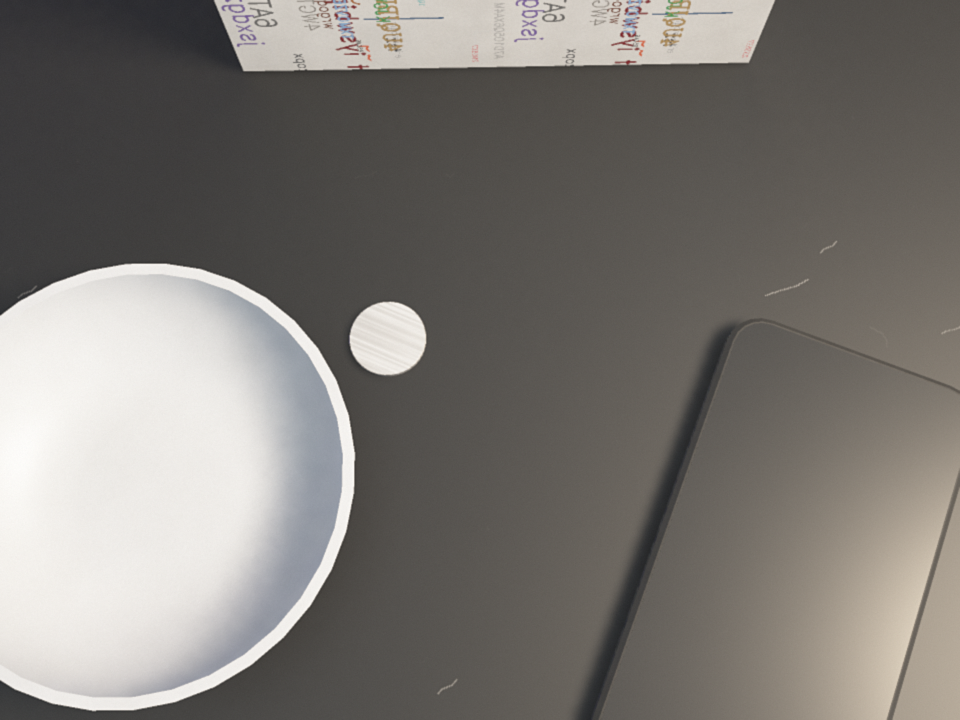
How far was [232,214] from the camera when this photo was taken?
1.135 feet

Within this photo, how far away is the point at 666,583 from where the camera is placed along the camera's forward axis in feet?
1.006

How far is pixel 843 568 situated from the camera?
307 millimetres

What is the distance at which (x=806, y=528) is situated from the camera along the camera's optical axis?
31.0 cm

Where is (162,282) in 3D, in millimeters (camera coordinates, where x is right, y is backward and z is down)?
(-88, -312, -22)

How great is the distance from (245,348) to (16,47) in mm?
135

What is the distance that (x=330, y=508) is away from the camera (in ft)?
0.986

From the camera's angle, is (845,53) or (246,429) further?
(845,53)

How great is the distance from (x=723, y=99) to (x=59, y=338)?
0.213m

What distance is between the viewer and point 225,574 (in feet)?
1.027

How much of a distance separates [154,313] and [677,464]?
15.6 centimetres

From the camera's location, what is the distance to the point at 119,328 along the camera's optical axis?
32.2cm

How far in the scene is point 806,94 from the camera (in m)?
0.355

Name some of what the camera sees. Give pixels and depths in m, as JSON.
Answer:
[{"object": "bowl", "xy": [160, 484], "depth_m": 0.320}]

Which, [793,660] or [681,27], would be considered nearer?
[793,660]

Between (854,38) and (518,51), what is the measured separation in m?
0.109

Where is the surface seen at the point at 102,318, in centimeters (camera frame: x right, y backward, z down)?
(-10.7, -31.9, -1.2)
